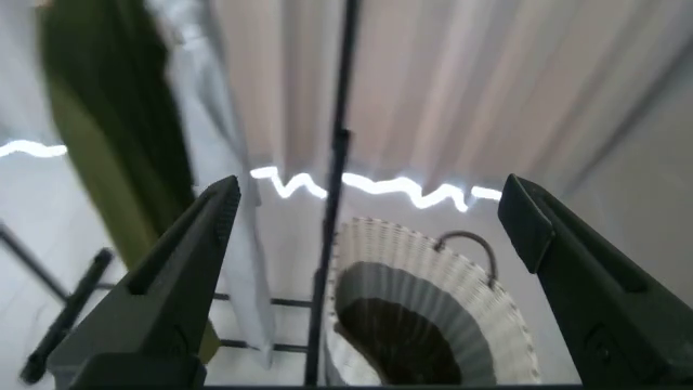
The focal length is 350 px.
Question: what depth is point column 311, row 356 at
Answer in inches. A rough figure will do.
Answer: 39 inches.

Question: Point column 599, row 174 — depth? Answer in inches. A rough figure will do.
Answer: 52 inches.

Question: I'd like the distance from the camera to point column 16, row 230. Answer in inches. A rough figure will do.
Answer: 47 inches.

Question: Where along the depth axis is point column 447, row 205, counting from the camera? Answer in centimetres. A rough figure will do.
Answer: 159 centimetres.

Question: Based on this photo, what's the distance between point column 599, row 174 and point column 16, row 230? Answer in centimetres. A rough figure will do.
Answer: 210 centimetres.

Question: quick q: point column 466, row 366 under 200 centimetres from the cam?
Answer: Yes.

